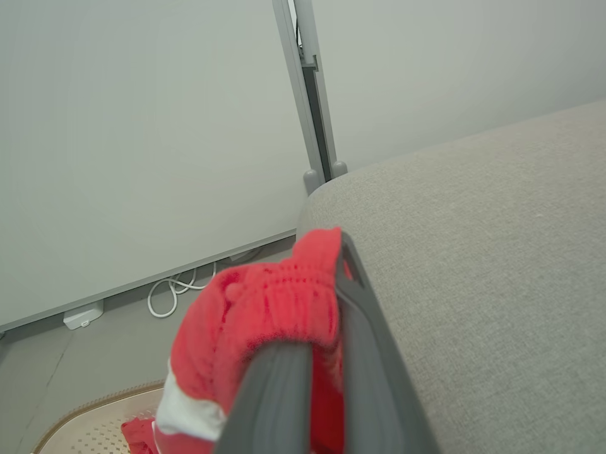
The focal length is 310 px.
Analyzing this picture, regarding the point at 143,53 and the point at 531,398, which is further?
the point at 143,53

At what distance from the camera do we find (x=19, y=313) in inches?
33.03

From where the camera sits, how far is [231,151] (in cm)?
74.3

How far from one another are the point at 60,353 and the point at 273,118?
806 mm

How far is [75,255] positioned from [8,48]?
456 mm

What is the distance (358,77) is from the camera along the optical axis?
0.711 m

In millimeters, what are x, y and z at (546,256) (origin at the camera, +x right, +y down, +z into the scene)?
(215, 26, 252)

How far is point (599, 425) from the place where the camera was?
158mm

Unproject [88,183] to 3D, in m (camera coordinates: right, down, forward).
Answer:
(-0.471, -0.095, 0.710)

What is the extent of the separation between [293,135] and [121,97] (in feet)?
1.187

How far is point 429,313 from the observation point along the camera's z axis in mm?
250

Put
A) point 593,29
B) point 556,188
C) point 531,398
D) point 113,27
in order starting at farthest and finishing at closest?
point 593,29
point 113,27
point 556,188
point 531,398

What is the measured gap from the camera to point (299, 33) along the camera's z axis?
0.645 metres

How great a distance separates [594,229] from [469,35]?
2.134ft

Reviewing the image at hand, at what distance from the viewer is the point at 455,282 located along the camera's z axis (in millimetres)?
262

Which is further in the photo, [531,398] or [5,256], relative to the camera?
[5,256]

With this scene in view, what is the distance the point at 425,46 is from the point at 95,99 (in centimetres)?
72.0

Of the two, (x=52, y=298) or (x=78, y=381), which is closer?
(x=78, y=381)

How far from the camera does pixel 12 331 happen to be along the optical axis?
0.936m

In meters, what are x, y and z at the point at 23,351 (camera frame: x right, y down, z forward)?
(-0.748, 0.334, 0.856)

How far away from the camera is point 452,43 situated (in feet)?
2.294

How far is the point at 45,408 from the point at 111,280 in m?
0.307

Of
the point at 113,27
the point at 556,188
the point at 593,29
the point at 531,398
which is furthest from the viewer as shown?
the point at 593,29
